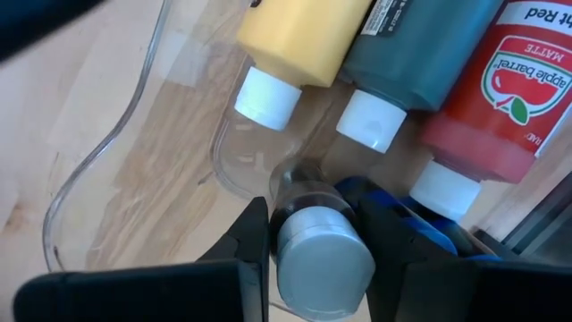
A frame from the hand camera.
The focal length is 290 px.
Which is closer: the spot at pixel (145, 19), the small grey-capped tube at (323, 259)?
Answer:
the small grey-capped tube at (323, 259)
What's the spatial distance between the spot at pixel (321, 116) and the small grey-capped tube at (323, 259)?
Answer:
109 millimetres
What's the depth to the spot at pixel (409, 292)?
Answer:
64 millimetres
How far are the spot at pixel (35, 262) and the spot at pixel (145, 19) from each other?
Answer:
182 millimetres
